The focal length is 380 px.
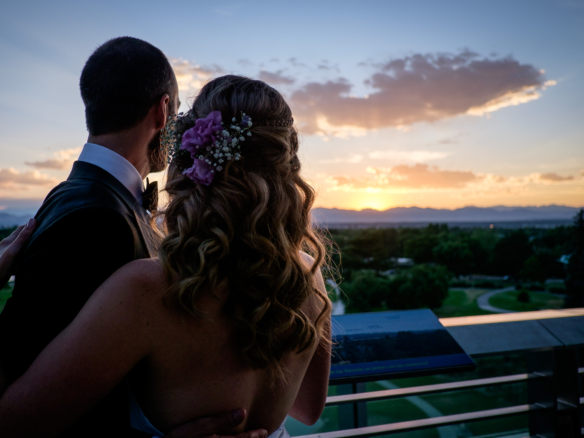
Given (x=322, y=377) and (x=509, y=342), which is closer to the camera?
(x=322, y=377)

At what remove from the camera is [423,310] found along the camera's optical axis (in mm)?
2157

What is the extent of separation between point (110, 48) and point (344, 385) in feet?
6.15

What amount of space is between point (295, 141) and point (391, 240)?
1908cm

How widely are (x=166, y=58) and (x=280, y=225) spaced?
787 mm

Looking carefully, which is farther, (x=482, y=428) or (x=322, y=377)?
(x=482, y=428)

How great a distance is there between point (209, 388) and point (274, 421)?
0.34m

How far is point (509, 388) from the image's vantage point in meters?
9.93

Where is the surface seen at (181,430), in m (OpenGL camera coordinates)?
(-0.28, -0.54, -0.95)

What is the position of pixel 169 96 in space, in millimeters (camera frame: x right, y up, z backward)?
(-438, 438, -1331)

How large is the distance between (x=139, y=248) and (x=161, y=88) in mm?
584

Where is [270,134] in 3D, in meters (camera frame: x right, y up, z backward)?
(-0.06, 0.24, -1.07)

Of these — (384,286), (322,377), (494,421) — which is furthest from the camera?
(384,286)

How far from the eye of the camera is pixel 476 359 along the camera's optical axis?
6.76ft

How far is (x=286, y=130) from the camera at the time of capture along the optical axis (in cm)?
112

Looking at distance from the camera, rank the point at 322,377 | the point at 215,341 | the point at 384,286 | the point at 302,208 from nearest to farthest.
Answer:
the point at 215,341
the point at 302,208
the point at 322,377
the point at 384,286

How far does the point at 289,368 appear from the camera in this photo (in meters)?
1.13

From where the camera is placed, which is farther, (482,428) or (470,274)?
(470,274)

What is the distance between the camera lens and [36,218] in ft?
3.46

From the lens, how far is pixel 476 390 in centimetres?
1005

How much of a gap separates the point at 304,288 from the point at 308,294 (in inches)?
1.2

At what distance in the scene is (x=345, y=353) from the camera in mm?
1747

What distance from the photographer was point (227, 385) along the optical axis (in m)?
0.99
